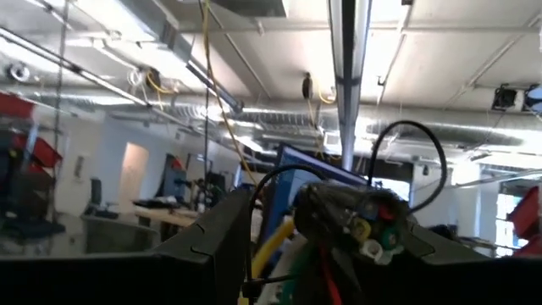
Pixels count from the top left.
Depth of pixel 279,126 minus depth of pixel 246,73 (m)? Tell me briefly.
That's about 0.98 m.
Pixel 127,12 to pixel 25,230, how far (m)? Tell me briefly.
That's roughly 2.50 m.
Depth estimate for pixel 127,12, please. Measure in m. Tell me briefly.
The camera is 2.53 m from pixel 127,12.
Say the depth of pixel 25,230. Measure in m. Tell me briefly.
I'd say 2.88 m.
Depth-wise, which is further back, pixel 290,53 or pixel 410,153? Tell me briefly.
Pixel 410,153, it's more distant.
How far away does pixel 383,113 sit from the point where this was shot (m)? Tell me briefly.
Estimated at 4.04 m.
